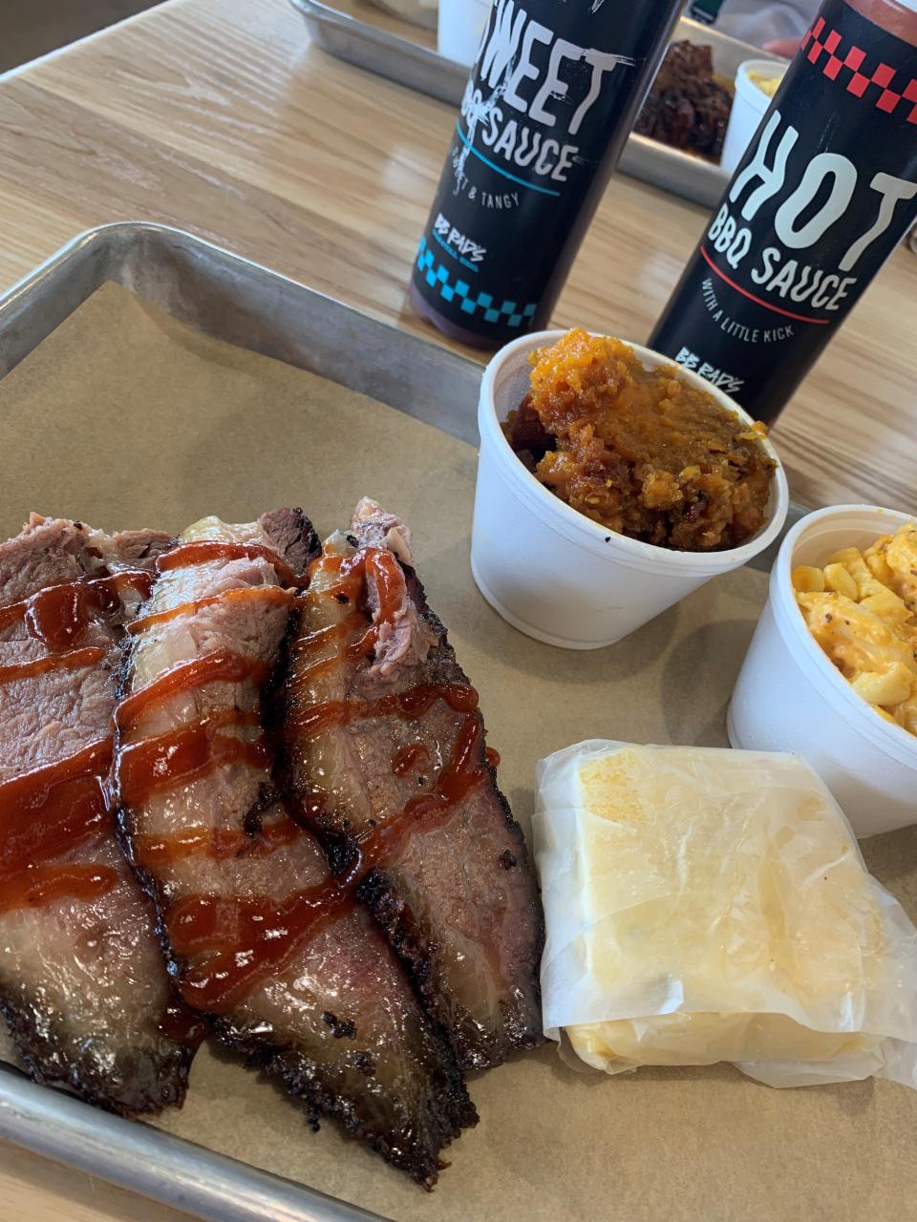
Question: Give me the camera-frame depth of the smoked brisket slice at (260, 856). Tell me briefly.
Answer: Somewhere near 218 mm.

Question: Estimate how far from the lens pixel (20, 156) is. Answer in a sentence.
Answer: That's 358 mm.

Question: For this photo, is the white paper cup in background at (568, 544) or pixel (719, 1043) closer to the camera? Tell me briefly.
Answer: Pixel (719, 1043).

